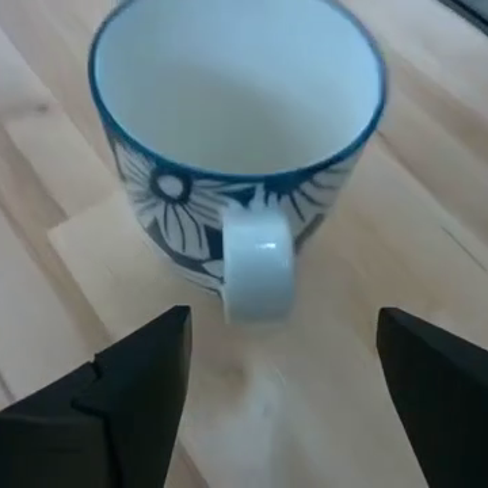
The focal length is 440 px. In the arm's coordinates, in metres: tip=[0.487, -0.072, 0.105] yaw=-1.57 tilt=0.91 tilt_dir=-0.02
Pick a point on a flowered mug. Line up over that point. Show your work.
Flowered mug: at (225, 195)
Where the gripper would land: (267, 403)
Error right in the picture ≈ -0.015 m
Error up in the picture ≈ 0.028 m
Picture right, in the arm's axes = (cos(yaw), sin(yaw)) = (cos(-1.57), sin(-1.57)) = (0.001, -1.000)
Picture up, in the arm's axes = (-sin(yaw), cos(yaw)) = (1.000, 0.001)
Move = error right × picture right + error up × picture up = -0.015 × (0.001, -1.000) + 0.028 × (1.000, 0.001) = (0.028, 0.015) m
Target = tip + move = (0.487, -0.072) + (0.028, 0.015) = (0.515, -0.057) m
Length of the move = √(0.028² + 0.015²) = 0.032 m
Lined up to begin with (within 0.02 m)? 0.032 ≥ 0.02, so no
